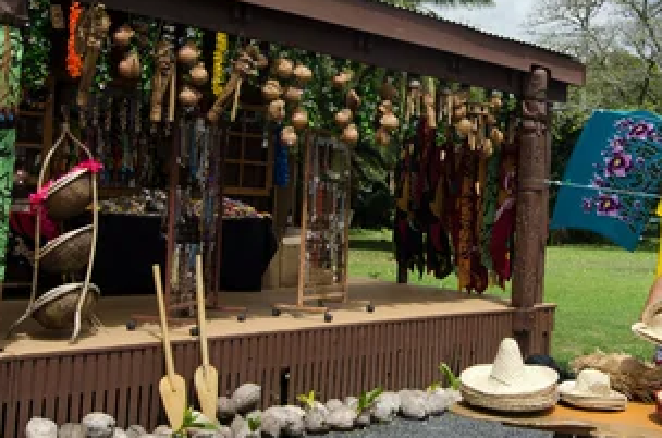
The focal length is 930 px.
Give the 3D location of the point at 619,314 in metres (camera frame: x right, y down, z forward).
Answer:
(3.76, 1.26, 11.92)

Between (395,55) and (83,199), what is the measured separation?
239 cm

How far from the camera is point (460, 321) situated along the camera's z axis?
24.0 feet

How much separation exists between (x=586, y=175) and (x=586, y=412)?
4.02m

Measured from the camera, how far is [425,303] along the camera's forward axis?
8014mm

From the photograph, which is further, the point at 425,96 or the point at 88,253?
the point at 425,96

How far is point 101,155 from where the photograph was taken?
7527 millimetres

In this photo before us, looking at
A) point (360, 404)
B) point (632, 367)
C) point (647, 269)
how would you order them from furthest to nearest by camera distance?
1. point (647, 269)
2. point (360, 404)
3. point (632, 367)

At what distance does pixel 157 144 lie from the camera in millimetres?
8046

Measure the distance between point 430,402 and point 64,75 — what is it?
160 inches

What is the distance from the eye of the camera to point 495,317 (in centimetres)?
758

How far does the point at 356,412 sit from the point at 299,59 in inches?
97.7

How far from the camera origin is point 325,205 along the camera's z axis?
764 cm

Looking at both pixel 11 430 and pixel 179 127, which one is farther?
pixel 179 127

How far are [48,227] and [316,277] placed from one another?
2096mm

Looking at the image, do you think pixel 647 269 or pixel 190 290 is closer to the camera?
pixel 190 290

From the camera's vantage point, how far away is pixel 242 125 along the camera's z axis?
9764 millimetres

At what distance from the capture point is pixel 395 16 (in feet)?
21.6

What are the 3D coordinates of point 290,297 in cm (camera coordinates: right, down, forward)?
(-34, 67, 825)

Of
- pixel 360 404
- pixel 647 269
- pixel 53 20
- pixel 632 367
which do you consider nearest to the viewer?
pixel 632 367

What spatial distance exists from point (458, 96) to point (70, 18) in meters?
3.25

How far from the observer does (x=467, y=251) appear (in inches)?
336

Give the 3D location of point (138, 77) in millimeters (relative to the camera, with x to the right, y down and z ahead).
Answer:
(-1172, -874, 5869)
